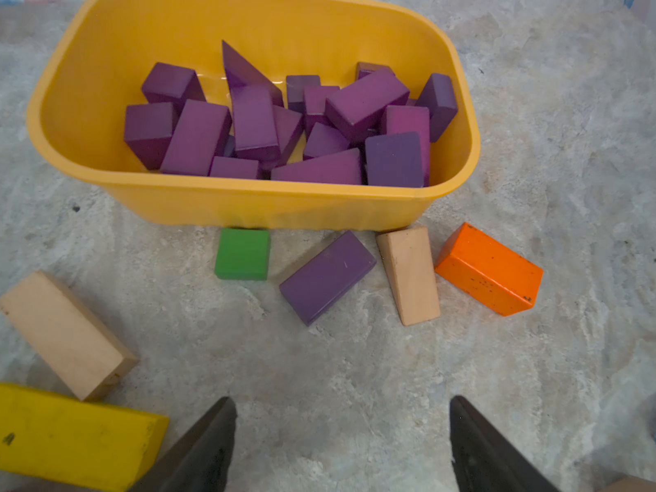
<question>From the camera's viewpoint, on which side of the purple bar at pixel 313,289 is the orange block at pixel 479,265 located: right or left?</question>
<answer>right</answer>
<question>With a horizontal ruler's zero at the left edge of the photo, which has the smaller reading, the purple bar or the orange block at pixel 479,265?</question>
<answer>the purple bar</answer>
